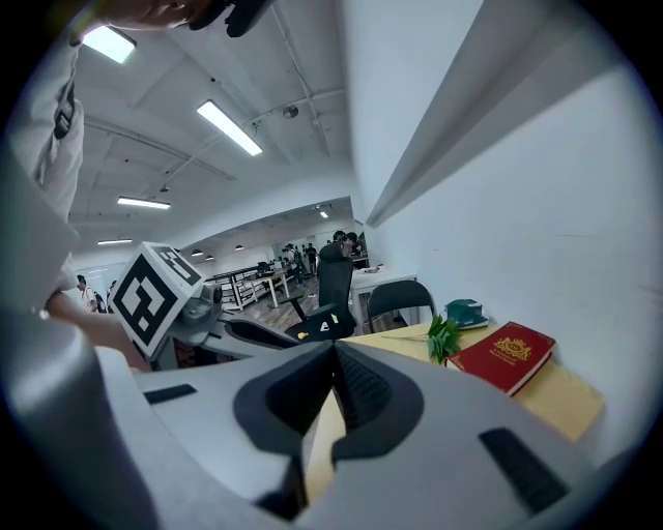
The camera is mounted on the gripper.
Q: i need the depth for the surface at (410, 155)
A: 64 cm
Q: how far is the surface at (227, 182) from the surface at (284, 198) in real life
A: 183 cm
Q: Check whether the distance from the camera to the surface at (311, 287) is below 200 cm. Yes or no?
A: no
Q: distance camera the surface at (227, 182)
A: 339 cm
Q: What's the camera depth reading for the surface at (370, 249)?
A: 320 cm
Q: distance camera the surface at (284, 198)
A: 331 cm
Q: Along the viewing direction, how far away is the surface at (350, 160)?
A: 305 cm
